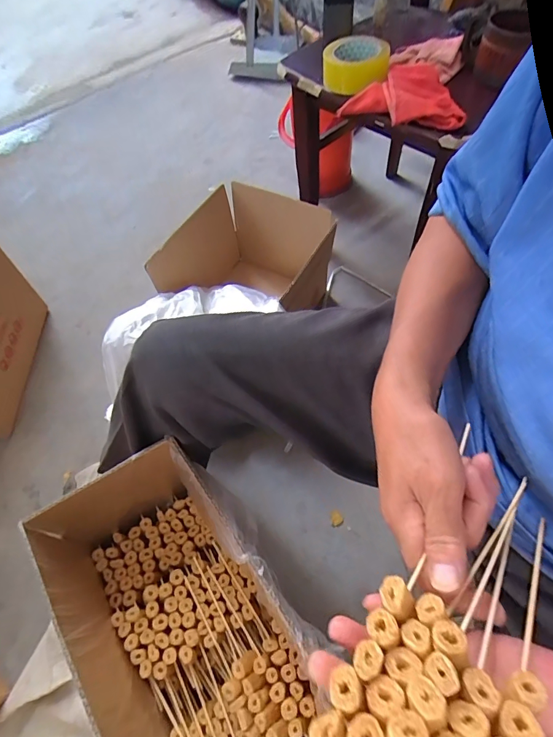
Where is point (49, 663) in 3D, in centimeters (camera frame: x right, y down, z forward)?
(-35.3, 45.8, 63.5)

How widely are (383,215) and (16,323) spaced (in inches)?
40.94

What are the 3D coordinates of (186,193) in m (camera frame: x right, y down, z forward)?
(-0.309, -0.599, 1.402)

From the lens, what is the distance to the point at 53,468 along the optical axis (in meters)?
0.856

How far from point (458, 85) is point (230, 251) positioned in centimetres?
62.0

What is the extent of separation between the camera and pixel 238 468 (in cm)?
80.0

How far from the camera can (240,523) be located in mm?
556

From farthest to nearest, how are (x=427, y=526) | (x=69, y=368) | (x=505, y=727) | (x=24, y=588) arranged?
1. (x=69, y=368)
2. (x=24, y=588)
3. (x=427, y=526)
4. (x=505, y=727)

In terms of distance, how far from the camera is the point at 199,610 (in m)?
0.535

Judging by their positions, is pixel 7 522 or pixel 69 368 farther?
pixel 69 368

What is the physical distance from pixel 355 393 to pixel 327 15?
2.893 ft

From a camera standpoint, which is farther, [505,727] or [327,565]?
[327,565]

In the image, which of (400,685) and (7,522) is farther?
(7,522)

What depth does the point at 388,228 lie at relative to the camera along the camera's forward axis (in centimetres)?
124.0

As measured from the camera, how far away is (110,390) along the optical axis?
31.26 inches

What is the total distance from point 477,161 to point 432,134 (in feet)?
1.356

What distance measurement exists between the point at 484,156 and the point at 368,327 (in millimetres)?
177

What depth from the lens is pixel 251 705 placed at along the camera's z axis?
1.540 ft

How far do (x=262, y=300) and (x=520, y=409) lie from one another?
63.7 cm

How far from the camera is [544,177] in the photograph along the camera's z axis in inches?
10.10

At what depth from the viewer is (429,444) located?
10.55 inches

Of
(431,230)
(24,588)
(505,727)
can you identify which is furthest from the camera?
(24,588)

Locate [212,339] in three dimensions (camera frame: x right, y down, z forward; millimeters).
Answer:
(-61, -28, 392)
